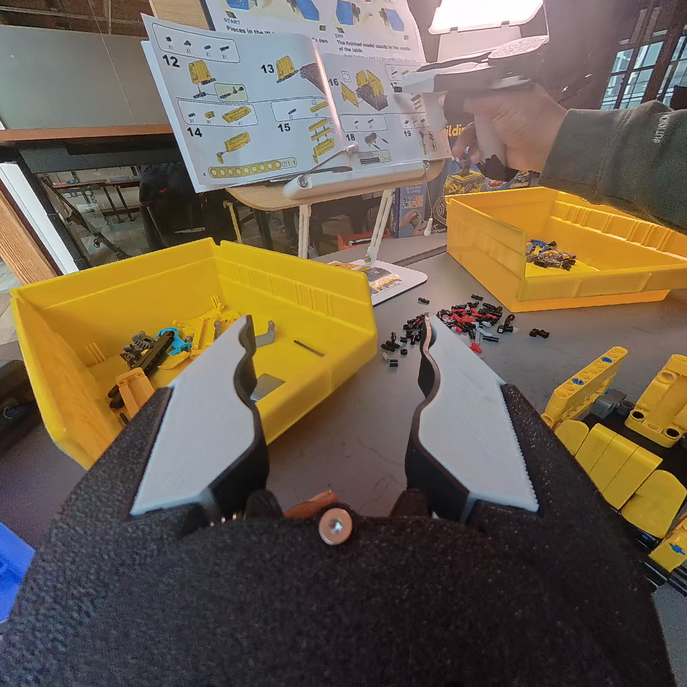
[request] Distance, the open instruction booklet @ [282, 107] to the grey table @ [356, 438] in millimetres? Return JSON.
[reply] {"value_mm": 332}
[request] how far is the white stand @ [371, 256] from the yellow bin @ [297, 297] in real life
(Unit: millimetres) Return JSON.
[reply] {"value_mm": 243}
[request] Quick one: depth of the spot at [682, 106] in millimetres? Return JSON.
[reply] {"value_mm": 2259}
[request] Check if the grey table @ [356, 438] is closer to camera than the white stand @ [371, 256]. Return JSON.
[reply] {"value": true}
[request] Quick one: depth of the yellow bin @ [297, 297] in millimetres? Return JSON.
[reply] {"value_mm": 316}
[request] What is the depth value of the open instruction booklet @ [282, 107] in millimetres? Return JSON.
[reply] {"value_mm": 296}
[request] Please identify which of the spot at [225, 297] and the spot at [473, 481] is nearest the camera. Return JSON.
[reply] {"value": "spot at [473, 481]"}
